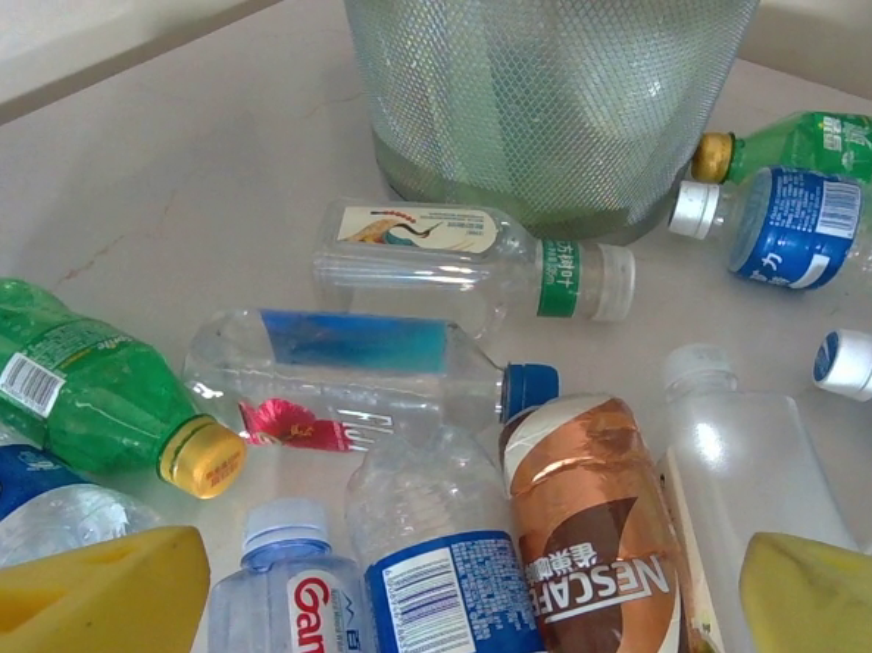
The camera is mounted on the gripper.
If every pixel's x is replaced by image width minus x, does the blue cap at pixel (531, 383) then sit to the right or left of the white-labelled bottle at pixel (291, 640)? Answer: Left
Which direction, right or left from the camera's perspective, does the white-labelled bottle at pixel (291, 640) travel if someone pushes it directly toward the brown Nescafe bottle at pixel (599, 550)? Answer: Right
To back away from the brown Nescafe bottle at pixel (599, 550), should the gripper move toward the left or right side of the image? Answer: Left
